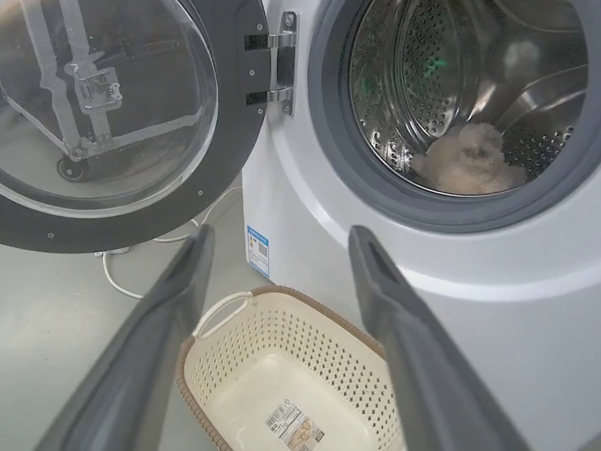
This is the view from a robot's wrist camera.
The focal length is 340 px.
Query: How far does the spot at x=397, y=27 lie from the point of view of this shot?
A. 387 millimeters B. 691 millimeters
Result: B. 691 millimeters
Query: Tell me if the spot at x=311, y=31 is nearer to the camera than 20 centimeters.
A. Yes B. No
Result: B. No
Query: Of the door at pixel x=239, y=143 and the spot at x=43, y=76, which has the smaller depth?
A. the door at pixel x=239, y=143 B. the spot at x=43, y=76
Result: B. the spot at x=43, y=76
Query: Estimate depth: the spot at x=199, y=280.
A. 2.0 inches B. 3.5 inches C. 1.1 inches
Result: B. 3.5 inches
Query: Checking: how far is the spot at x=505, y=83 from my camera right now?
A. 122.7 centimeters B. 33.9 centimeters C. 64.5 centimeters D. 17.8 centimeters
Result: C. 64.5 centimeters
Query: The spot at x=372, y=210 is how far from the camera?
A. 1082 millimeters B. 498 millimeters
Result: B. 498 millimeters
